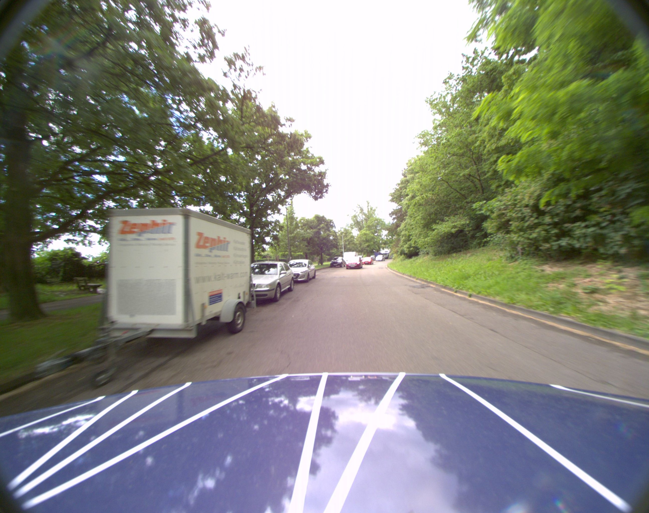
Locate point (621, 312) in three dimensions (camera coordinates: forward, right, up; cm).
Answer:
(445, 577, -105)

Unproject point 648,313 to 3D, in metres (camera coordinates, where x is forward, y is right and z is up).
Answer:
(4.15, 5.87, -0.99)

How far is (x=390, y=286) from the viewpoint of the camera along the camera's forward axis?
1246 cm

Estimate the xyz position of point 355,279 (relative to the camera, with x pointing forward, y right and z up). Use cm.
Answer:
(1708, 222, -151)

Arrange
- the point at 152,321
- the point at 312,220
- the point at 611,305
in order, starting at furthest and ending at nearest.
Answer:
the point at 312,220, the point at 611,305, the point at 152,321

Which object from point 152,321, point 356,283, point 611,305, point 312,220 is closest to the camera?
point 152,321

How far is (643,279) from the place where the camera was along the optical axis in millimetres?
4938

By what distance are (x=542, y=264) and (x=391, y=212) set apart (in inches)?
1040

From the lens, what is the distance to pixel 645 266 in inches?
211

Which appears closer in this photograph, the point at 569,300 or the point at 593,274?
the point at 569,300

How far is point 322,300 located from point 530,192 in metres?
8.48

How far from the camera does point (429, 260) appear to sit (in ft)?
67.8

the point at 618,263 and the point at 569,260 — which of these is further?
the point at 569,260

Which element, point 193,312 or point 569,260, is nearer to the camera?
point 193,312

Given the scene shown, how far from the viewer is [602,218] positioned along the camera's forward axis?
244 inches

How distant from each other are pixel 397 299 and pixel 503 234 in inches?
209

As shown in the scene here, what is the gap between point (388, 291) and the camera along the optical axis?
35.0 feet

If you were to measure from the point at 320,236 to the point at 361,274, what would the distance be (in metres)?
14.1

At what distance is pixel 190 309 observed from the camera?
12.3ft

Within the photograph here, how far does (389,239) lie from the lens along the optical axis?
7996cm

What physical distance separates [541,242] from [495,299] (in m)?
2.56

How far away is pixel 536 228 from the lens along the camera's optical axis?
7.63 m

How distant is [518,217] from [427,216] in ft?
43.0
